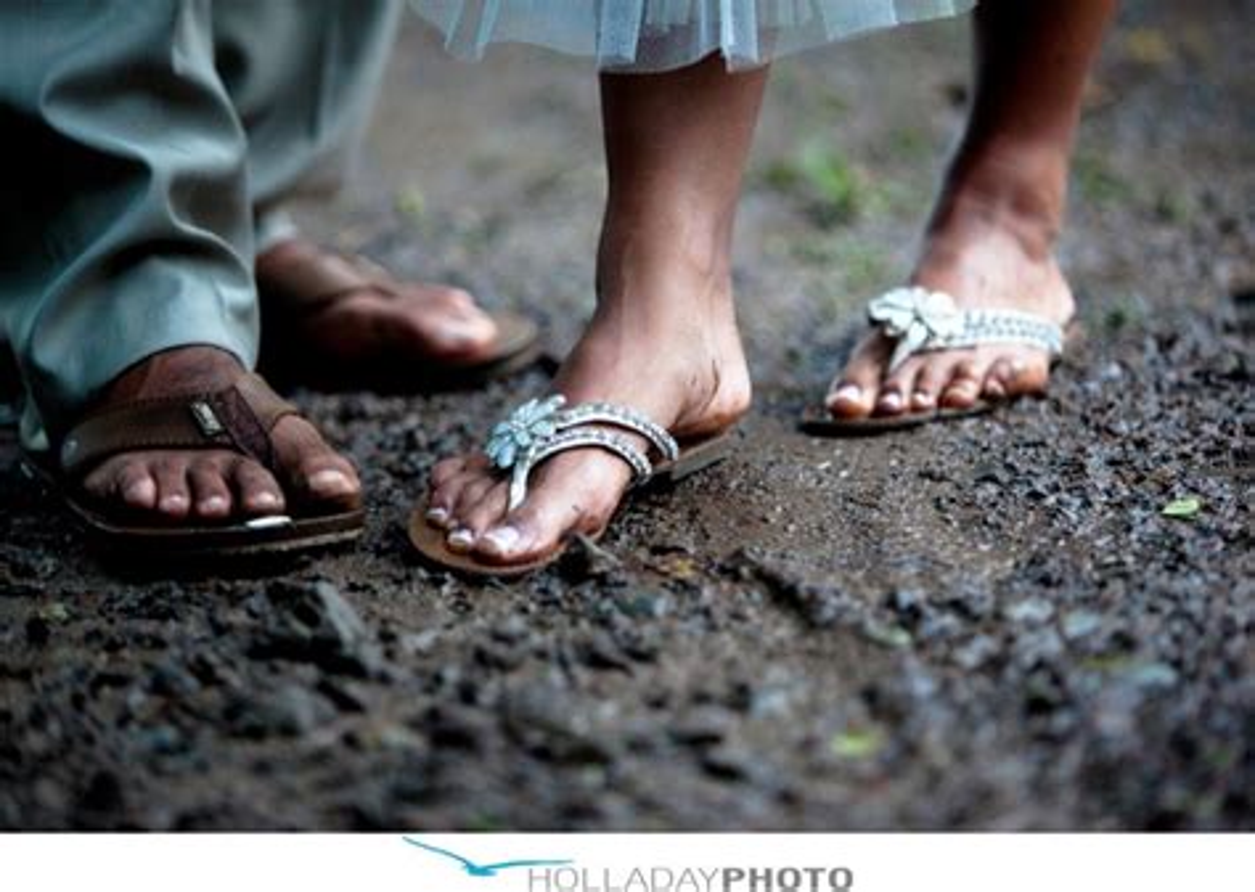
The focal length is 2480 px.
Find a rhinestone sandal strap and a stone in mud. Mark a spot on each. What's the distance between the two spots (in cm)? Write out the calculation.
Rhinestone sandal strap: at (954, 324), depth: about 144.0 cm
Stone in mud: at (316, 628), depth: about 116.4 cm
Offset in the image plane: about 37.0 cm
Depth offset = 144.0 - 116.4 = 27.6 cm
Total distance = sqrt(offset in the image plane^2 + depth offset^2) = sqrt(37.0^2 + 27.6^2) = 46.2 cm
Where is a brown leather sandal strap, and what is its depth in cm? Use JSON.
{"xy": [181, 427], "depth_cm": 126.3}
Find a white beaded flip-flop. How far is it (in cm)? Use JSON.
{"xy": [552, 440], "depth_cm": 125.5}
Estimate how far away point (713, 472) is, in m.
1.350
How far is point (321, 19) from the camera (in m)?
1.523
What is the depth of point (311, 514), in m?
1.251
